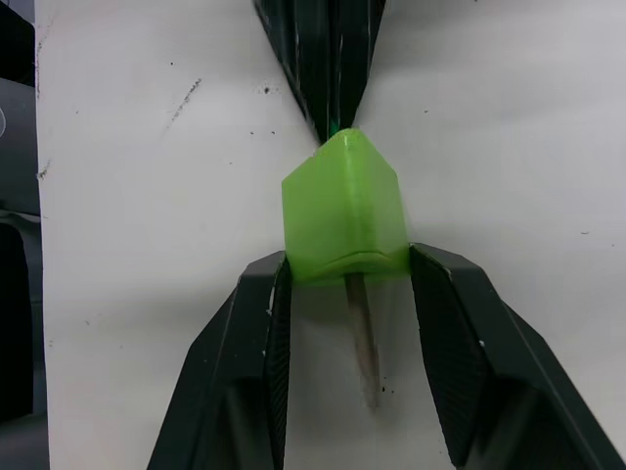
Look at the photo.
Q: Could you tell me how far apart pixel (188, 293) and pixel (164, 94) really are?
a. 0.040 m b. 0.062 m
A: b
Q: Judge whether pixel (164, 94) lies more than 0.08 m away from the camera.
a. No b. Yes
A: b
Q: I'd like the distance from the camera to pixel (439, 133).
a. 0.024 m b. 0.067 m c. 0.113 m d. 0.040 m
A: c
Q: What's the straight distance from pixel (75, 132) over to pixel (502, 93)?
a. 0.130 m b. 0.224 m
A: a
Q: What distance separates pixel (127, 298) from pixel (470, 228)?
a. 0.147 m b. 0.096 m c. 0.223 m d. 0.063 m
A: b
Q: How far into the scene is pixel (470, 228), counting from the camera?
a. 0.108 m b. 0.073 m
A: a
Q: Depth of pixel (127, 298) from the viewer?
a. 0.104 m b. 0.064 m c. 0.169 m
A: a
